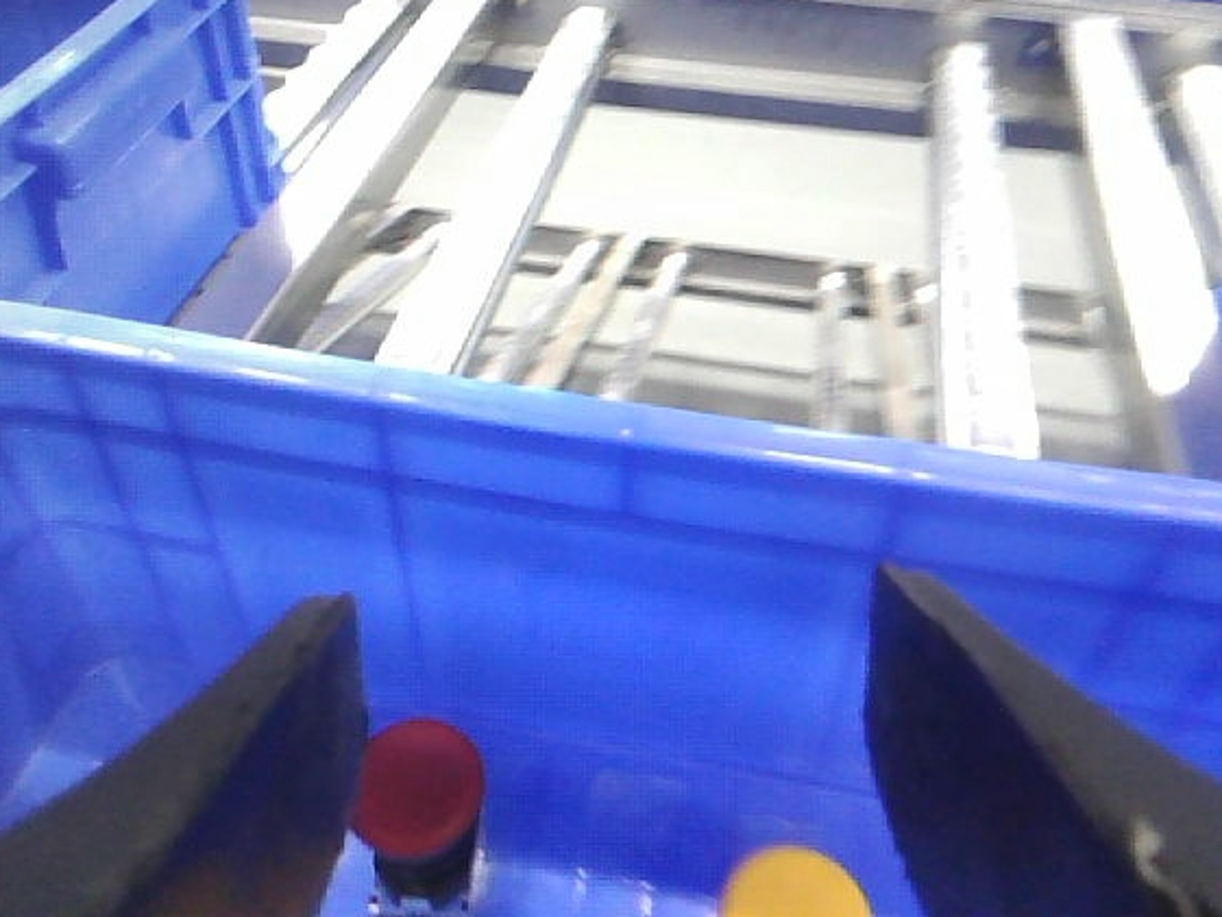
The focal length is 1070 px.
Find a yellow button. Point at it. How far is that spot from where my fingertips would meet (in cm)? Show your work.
Where the fingertips would meet: pixel (619, 663), depth ~ 11.7 cm
Yellow button: pixel (780, 883), depth ~ 27.7 cm
Ahead = object depth - fingertip depth = 27.7 - 11.7 = 16.0 cm
Right of the fingertips ~ 4.5 cm
Down from the fingertips ~ 10.0 cm
Straight-line distance = sqrt(ahead**2 + right**2 + down**2) = sqrt(16.0**2 + 4.5**2 + 10.0**2) = 19.4 cm
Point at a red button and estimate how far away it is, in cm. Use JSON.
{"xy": [421, 769], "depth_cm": 30.0}
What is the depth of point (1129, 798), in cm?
7.2
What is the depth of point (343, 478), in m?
0.311
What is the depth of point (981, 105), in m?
0.798
